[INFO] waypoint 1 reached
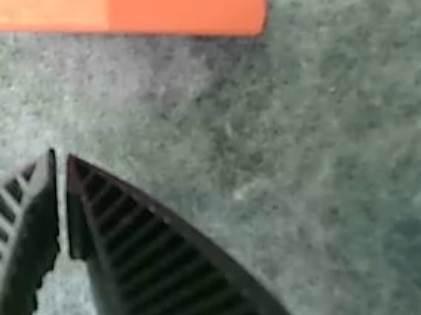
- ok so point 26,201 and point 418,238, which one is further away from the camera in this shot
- That would be point 418,238.
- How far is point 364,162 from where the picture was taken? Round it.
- 16 centimetres or so.
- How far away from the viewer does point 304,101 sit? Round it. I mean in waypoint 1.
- Looks like 16 centimetres.
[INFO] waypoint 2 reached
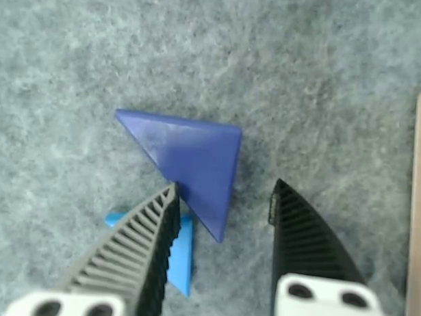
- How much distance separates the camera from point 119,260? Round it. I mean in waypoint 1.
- 10 centimetres or so.
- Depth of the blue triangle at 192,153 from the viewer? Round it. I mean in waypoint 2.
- Maybe 11 centimetres.
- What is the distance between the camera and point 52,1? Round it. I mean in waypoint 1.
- Depth: 14 centimetres.
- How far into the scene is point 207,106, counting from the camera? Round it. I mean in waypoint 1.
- 16 centimetres, roughly.
